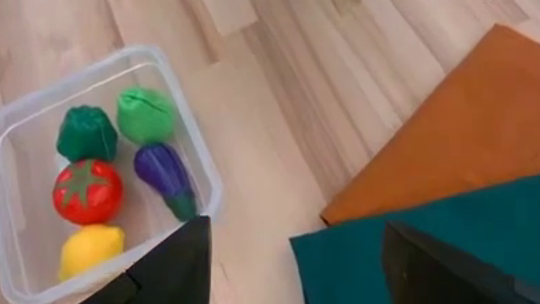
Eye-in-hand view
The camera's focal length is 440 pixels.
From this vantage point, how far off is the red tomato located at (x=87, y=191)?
Measured from the camera, the red tomato located at (x=87, y=191) is 13.4 in away.
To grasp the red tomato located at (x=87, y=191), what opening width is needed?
The breadth of the red tomato located at (x=87, y=191) is about 2.1 in.
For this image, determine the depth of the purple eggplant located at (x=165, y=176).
The image puts the purple eggplant located at (x=165, y=176) at a depth of 13.9 in.
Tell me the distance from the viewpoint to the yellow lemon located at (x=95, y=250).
From the look of it, the yellow lemon located at (x=95, y=250) is 13.0 in from the camera.
